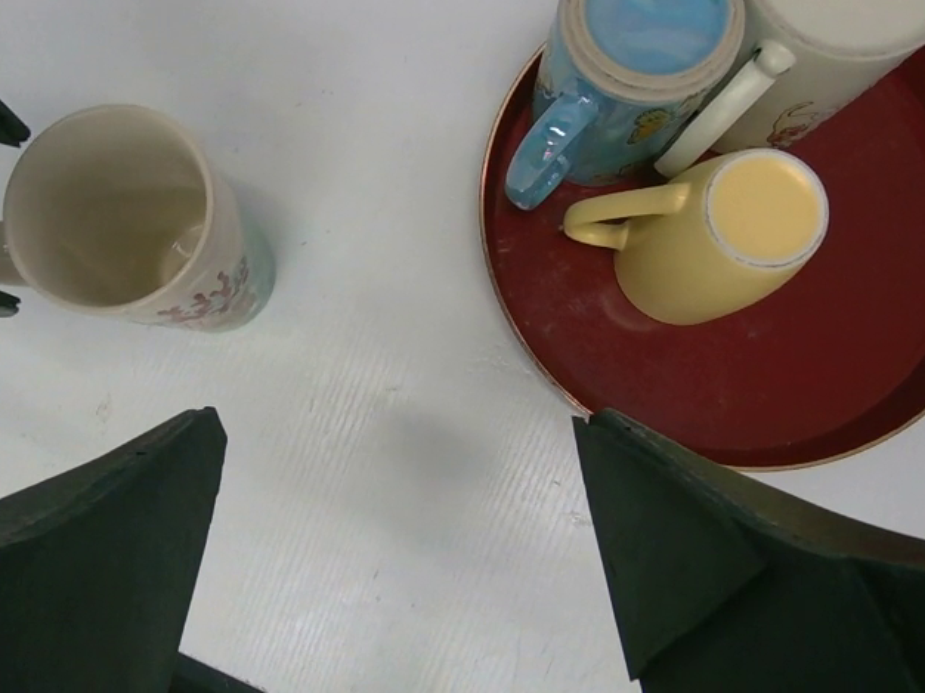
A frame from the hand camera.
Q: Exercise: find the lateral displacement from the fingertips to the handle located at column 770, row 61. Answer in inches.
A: Right: 6.9 inches.
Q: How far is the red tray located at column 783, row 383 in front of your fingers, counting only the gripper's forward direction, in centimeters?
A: 13.5 centimeters.
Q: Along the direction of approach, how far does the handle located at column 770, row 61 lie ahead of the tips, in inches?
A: 8.0 inches.
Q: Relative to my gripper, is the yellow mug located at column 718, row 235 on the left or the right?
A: Right.
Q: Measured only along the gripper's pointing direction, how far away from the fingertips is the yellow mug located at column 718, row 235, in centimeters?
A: 13.3 centimeters.
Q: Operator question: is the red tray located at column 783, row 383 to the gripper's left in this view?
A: No.
